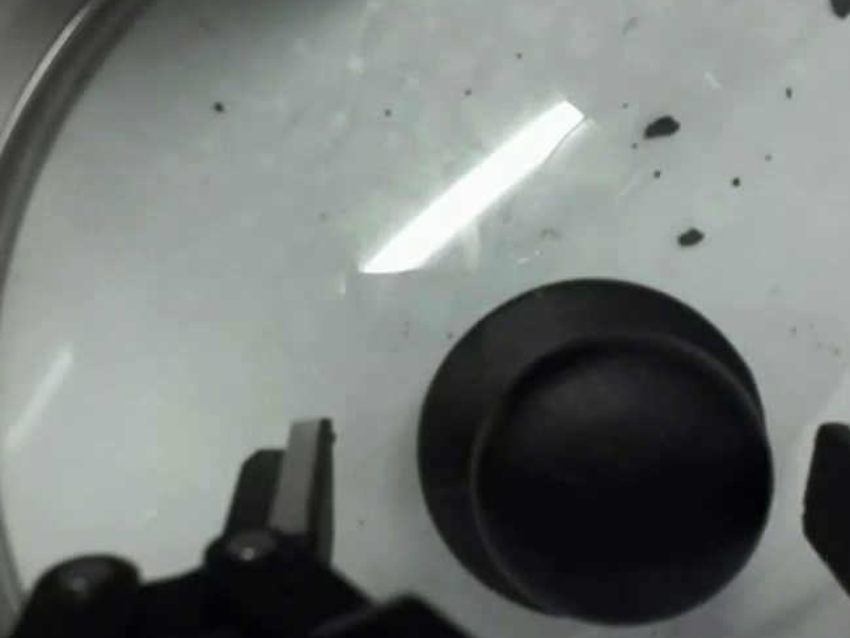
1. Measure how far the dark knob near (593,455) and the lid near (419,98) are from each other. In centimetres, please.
8.5 cm.
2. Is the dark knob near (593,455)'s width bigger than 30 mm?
Yep.
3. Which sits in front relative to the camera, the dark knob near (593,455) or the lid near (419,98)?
The dark knob.
